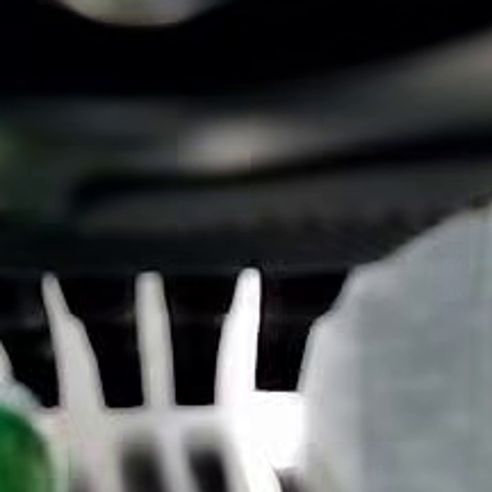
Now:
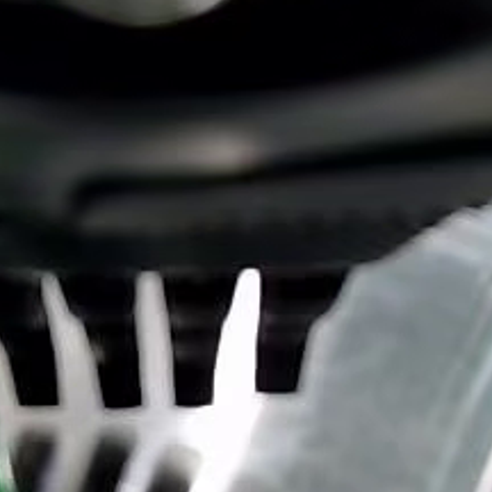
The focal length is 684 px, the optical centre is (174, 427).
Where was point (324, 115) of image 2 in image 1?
on the gripper
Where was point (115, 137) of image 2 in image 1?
on the gripper
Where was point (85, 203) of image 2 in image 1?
on the gripper
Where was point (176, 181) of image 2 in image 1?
on the gripper
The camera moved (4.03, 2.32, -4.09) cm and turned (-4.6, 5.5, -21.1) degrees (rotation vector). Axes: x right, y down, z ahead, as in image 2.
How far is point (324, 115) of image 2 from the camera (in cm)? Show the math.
Same point in image 1: it moves with the camera, so can't triangulate
Estimated depth ≈ 5.4 cm
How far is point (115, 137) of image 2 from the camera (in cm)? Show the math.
Same point in image 1: it moves with the camera, so can't triangulate
Estimated depth ≈ 5.6 cm
